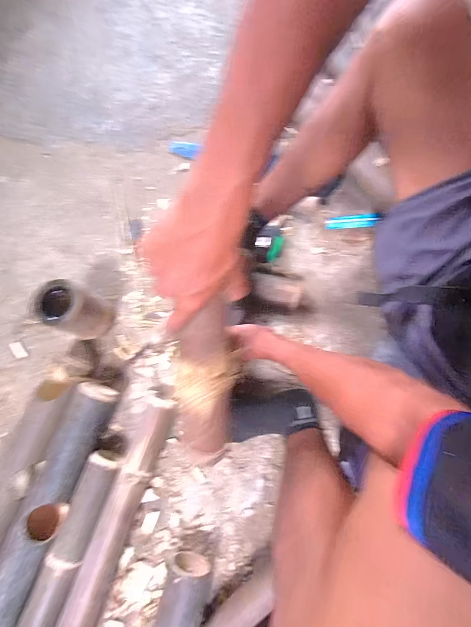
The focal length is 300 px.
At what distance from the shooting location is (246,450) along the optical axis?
0.607m

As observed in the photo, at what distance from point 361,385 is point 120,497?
470 millimetres

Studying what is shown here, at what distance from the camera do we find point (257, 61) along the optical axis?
196 mm

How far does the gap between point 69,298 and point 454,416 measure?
618mm

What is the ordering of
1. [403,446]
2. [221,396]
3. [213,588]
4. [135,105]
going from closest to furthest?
[403,446] < [221,396] < [213,588] < [135,105]

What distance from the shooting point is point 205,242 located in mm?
251

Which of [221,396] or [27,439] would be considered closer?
[221,396]

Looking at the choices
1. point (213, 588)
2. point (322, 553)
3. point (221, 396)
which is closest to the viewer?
point (322, 553)

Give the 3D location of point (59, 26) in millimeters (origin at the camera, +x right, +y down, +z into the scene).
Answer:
(-597, -975, 1021)

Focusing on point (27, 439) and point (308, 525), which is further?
point (27, 439)

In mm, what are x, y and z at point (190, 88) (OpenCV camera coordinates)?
(-135, -669, 896)

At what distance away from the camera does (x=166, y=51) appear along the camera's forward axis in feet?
3.164

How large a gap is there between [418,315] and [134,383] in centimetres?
55.3

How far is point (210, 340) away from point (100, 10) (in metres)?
1.326

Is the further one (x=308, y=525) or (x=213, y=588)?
(x=213, y=588)

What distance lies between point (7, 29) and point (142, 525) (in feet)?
5.252

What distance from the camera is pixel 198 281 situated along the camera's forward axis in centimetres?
27.5

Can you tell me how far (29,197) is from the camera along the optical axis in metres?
0.821

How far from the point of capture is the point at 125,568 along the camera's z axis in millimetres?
564

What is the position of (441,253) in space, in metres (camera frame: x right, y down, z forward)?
(0.278, -0.081, 0.406)

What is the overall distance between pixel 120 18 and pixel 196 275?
124.5cm

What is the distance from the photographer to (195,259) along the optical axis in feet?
0.857

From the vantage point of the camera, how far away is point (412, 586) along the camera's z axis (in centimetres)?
22.6
